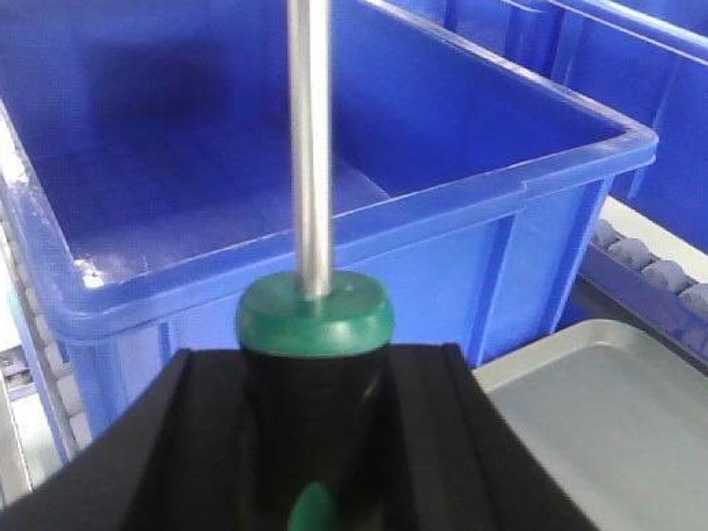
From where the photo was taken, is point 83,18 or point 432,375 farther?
point 83,18

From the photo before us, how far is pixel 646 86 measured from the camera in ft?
1.897

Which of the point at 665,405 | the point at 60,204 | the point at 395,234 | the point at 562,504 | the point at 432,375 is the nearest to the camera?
the point at 562,504

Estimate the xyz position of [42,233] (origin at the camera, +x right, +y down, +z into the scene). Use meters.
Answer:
(-0.139, -0.014, 0.294)

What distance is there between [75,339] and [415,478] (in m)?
0.218

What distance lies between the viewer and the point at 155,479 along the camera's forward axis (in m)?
0.080

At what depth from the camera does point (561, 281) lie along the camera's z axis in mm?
453

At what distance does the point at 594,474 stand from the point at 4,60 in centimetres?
58.9

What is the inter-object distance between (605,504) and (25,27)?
0.599 m

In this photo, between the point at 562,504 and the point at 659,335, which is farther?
the point at 659,335

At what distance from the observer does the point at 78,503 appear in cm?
7.2

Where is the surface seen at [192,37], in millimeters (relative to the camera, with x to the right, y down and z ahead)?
(-168, -238, 678)

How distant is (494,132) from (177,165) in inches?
12.85

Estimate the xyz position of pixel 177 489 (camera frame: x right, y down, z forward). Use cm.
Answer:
(-2.1, 2.7, 8.2)

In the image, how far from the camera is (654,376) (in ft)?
1.556

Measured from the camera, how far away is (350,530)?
0.103 meters

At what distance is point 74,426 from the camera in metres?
0.426

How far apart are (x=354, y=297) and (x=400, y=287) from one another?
0.264 m

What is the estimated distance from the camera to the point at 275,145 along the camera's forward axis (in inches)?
28.06

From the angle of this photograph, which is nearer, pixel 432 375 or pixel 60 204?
pixel 432 375

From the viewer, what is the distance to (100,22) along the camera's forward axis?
0.622 metres

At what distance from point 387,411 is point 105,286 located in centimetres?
19.6

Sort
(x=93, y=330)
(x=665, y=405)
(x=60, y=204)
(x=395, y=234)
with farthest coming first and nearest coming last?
(x=60, y=204) > (x=665, y=405) > (x=395, y=234) > (x=93, y=330)
